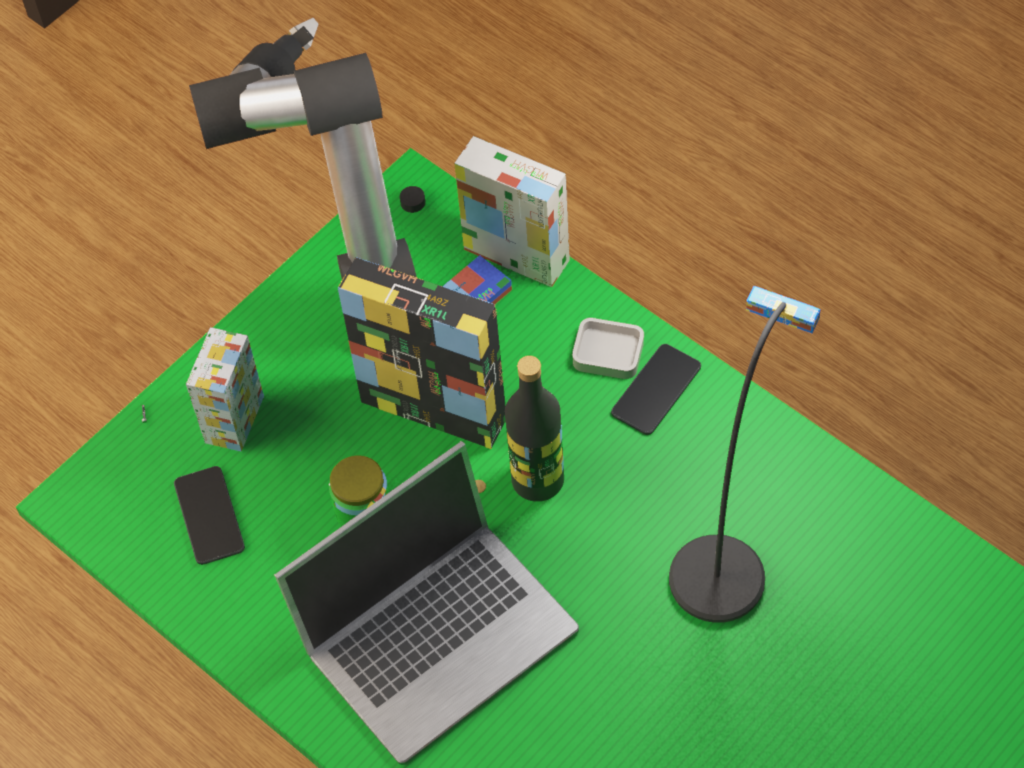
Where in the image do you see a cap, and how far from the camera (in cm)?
[412, 199], 345.8 cm

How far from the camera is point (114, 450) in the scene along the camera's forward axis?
10.712 ft

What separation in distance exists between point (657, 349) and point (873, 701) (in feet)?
2.050

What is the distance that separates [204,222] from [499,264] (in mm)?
1261

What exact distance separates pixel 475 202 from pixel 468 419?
0.335m

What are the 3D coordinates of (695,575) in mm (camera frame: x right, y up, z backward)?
(253, -264, -3092)

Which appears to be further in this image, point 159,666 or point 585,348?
point 159,666

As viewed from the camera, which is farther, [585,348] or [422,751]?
[585,348]

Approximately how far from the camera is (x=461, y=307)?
118.43 inches

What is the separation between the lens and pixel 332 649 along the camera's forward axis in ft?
10.055

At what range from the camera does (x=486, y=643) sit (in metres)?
3.059

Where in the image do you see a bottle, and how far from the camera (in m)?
(534,436), 3.032 m

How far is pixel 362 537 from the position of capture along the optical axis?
2.983 m

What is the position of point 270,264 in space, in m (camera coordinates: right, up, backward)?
(-0.478, 0.237, -4.442)

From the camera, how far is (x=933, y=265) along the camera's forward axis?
436.4cm

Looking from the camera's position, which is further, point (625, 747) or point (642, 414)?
point (642, 414)

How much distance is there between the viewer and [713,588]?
308.0cm

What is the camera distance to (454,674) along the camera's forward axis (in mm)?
3037

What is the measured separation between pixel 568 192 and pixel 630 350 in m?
1.238
